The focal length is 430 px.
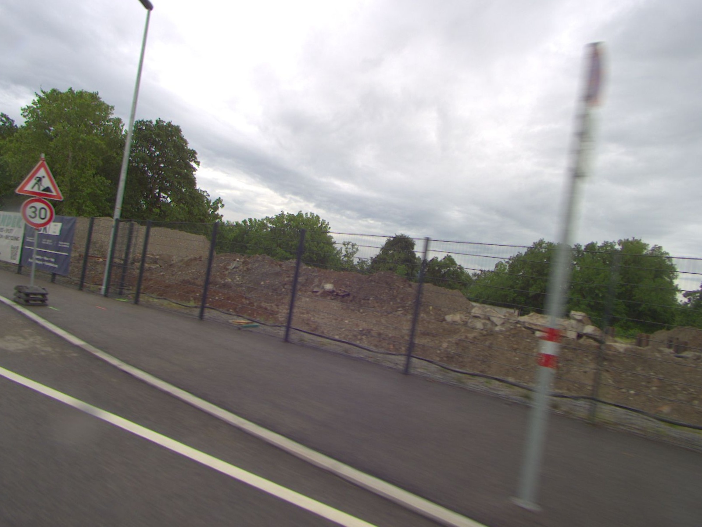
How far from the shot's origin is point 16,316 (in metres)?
7.42

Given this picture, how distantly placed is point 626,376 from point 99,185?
206 feet

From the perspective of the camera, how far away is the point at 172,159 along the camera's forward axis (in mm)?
64645

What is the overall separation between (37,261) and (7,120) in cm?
6826

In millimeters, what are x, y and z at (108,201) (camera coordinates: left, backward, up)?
(36758, -64235, 9033)

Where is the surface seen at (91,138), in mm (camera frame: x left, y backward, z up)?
(34074, -55722, 15773)

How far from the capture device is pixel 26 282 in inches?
491

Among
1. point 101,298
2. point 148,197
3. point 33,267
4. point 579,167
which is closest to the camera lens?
point 579,167

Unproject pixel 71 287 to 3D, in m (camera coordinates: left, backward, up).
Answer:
(8.39, -12.62, -0.70)

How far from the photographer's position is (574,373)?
13.8 meters

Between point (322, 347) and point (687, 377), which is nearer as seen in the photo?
point (322, 347)

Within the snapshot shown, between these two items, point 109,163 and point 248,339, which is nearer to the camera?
point 248,339

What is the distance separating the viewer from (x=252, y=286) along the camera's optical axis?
25893 mm

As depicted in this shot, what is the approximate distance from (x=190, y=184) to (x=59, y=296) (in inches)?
2358

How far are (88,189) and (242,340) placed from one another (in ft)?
196

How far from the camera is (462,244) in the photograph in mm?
6491

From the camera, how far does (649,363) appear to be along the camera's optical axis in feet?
45.5

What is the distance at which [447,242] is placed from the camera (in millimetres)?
6574

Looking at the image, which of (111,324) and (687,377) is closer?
(111,324)

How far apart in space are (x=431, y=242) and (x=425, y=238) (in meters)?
0.11

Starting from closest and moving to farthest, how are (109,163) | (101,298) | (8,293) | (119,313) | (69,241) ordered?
(119,313), (8,293), (101,298), (69,241), (109,163)

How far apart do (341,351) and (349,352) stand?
0.15m

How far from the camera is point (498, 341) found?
15624 mm
